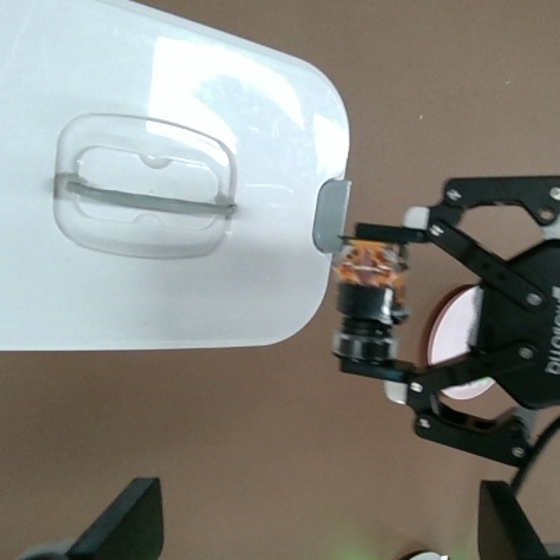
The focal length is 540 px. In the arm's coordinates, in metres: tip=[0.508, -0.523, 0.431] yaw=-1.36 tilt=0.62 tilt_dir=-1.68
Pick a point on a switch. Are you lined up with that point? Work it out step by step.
Switch: pixel (370, 300)
Where the gripper would land if it went straight down: (120, 310)
Offset right in the picture ≈ 0.068 m
Offset up in the picture ≈ 0.041 m
Picture right, in the arm's axes = (cos(yaw), sin(yaw)) = (cos(-1.36), sin(-1.36)) = (0.209, -0.978)
Picture up, in the arm's axes = (-sin(yaw), cos(yaw)) = (0.978, 0.209)
Move = offset right * picture right + offset up * picture up = 0.068 * (0.209, -0.978) + 0.041 * (0.978, 0.209) = (0.054, -0.058) m
Target = tip + move = (0.508, -0.523) + (0.054, -0.058) = (0.562, -0.581) m
Distance to move = sqrt(0.054^2 + (-0.058)^2) = 0.079 m
Lined up (within 0.02 m)? 0.079 >= 0.02, so no
